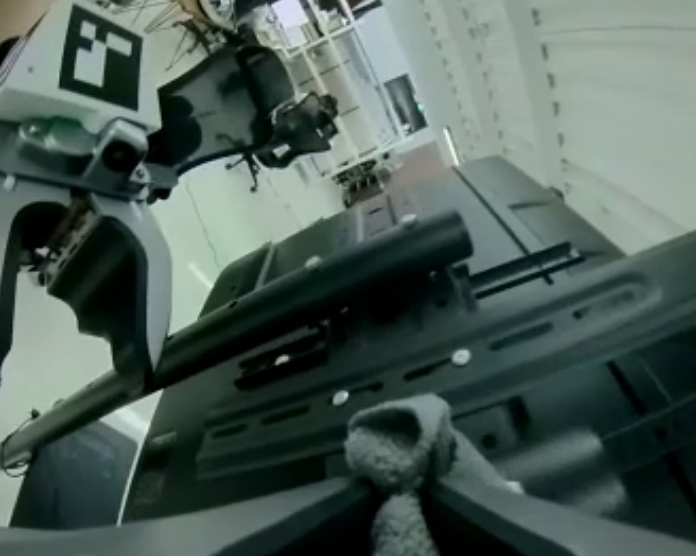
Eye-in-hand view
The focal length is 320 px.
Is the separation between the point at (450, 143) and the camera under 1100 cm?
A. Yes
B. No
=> A.
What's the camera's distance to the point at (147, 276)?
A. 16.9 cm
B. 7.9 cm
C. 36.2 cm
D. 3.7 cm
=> A.
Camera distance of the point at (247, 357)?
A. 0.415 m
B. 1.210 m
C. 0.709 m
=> A.
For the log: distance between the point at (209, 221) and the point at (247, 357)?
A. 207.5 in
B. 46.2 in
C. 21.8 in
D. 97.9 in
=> D.
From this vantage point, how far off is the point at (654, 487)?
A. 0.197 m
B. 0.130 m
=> B.
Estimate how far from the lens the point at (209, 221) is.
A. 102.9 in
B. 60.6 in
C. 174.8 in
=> A.
